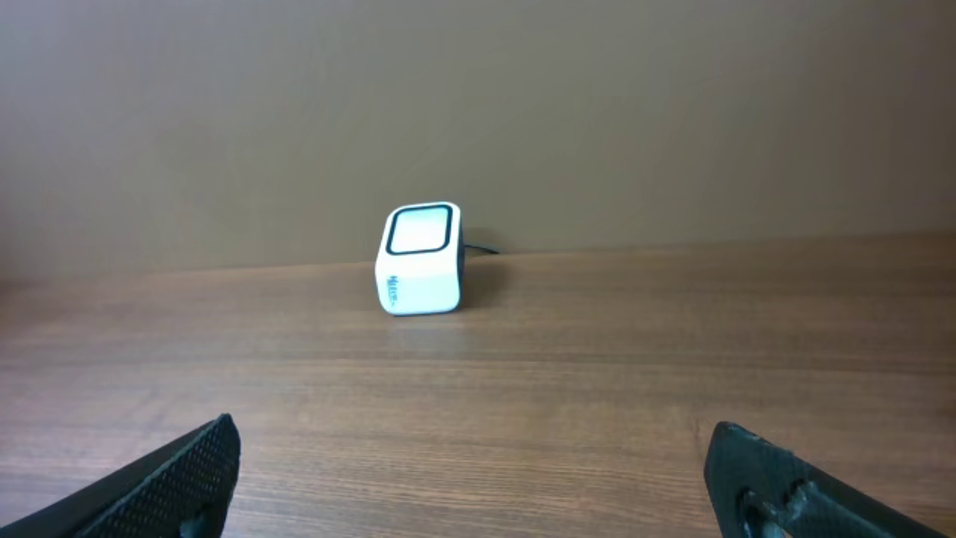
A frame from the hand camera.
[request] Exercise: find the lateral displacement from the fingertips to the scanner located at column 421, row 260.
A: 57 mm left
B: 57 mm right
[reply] A
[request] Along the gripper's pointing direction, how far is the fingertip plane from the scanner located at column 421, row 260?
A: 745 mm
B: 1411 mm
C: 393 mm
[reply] C
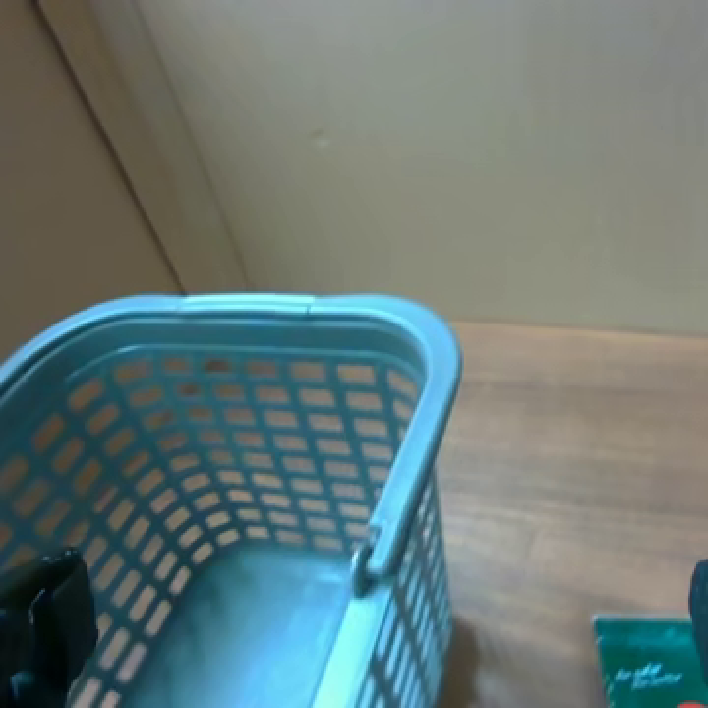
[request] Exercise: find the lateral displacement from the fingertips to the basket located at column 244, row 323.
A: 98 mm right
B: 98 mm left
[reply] B
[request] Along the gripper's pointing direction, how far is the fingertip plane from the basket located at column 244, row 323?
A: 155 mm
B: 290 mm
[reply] B
